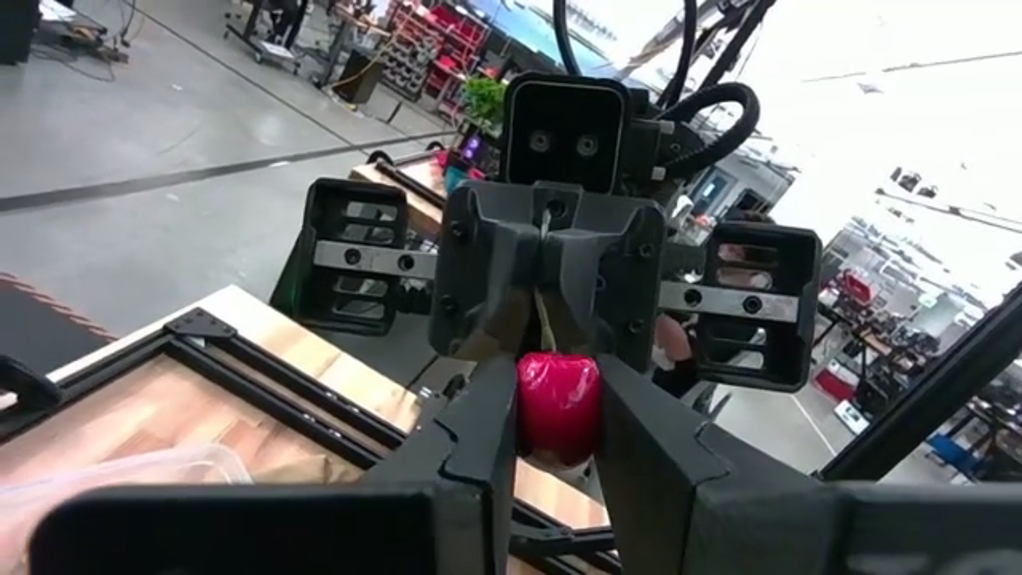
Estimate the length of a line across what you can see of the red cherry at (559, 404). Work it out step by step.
Actual size ≈ 2.1 cm
Endpoints: (559, 355), (559, 467)
Size in the image = 467 - 355 = 112 px
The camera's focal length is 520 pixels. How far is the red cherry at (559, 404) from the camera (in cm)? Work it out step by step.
Depth = focal length · actual size / size in the image = 520 · 2.1 / 112 = 9.8 cm
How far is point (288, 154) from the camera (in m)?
3.774
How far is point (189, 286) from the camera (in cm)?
204.7
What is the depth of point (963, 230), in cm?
465.2
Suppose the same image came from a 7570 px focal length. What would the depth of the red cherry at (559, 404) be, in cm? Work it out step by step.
Depth = focal length · actual size / size in the image = 7570 · 2.1 / 112 = 141.9 cm
